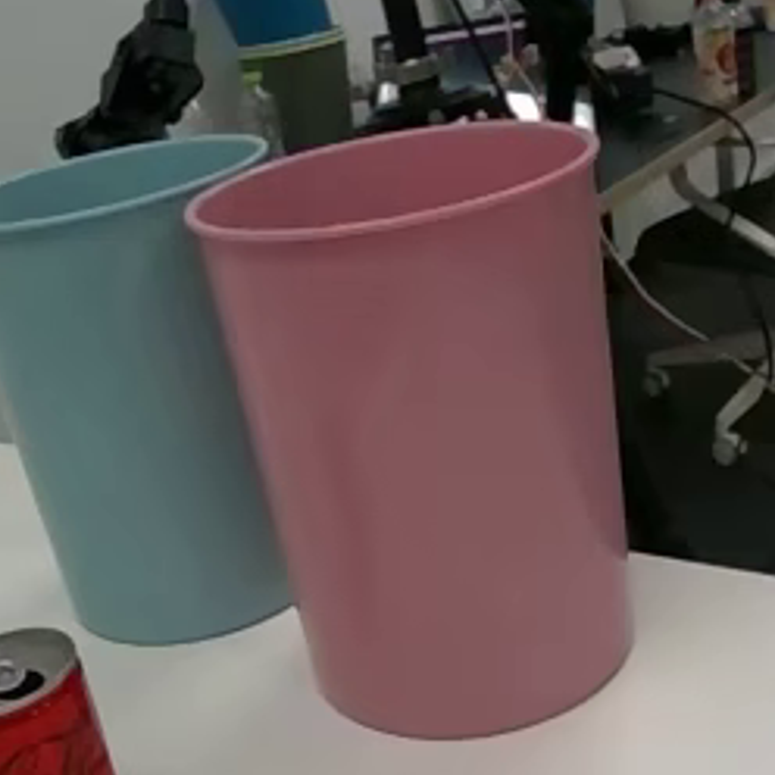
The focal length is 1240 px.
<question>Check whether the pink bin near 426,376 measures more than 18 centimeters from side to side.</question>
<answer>No.</answer>
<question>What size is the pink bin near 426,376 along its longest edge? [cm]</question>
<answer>Around 26.6 centimeters.</answer>
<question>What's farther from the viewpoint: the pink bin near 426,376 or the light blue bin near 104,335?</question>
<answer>The light blue bin.</answer>
